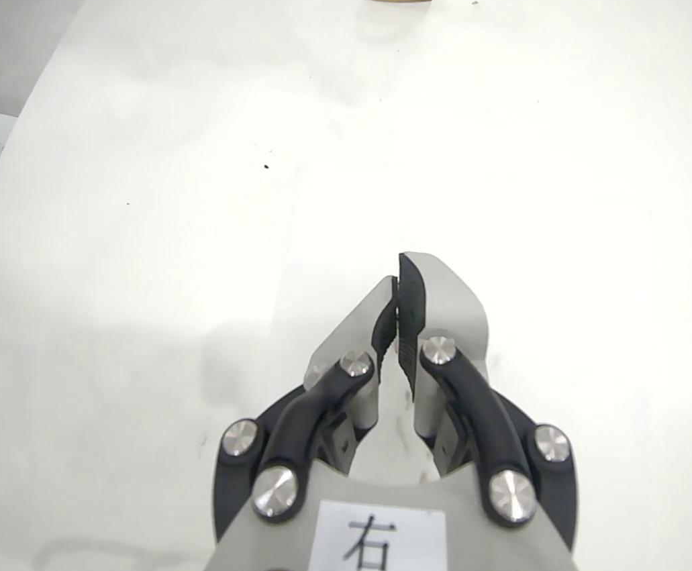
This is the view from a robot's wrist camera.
From this vantage point, how far off is the surface at column 109, row 78 in cm? Leave out the unit.

19.1

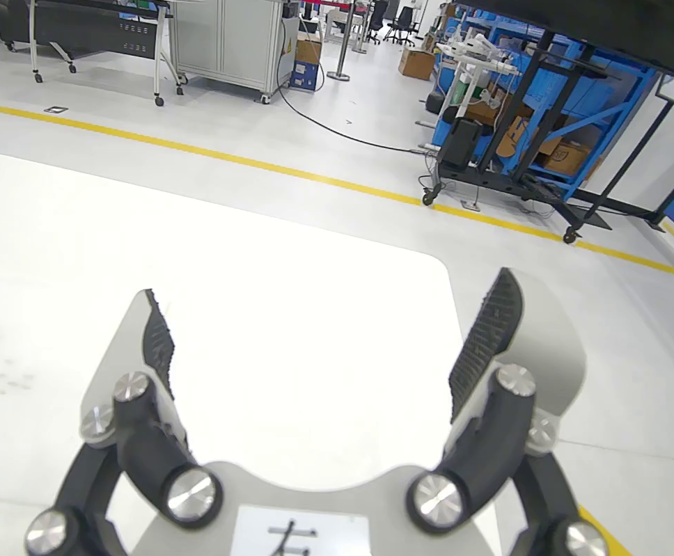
From this vantage point, how far off is the mat near column 26, row 419 in cm? Leave out the unit.

23.0

